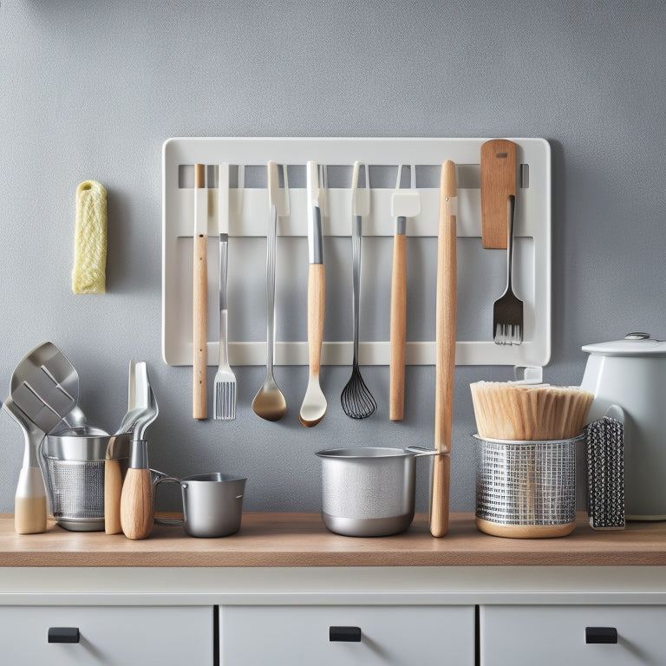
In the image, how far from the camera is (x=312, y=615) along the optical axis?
47.0 inches

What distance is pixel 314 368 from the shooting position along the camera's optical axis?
1514 mm

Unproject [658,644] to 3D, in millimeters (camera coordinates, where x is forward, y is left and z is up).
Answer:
(1189, -528, -505)

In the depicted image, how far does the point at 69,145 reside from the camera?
1571mm

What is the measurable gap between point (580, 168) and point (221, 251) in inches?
31.1

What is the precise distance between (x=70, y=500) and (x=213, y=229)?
2.01ft

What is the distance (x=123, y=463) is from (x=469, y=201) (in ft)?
2.88

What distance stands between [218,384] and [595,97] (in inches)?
39.9

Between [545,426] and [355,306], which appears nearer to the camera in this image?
[545,426]

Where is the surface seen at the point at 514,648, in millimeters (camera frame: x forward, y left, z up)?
(1192, -295, -512)

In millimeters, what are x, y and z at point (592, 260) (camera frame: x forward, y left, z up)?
(1578, -558, 156)

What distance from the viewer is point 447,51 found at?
1.58m

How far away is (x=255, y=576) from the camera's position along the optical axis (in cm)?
119

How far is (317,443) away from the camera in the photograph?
1.55 m

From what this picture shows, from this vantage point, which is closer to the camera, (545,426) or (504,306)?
(545,426)

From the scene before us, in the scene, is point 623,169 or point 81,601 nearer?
point 81,601

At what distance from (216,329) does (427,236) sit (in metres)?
0.49

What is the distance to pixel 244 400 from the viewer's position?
156 cm

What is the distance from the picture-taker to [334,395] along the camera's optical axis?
156 cm

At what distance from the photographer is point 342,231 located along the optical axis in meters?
1.56

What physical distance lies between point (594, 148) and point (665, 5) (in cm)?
35
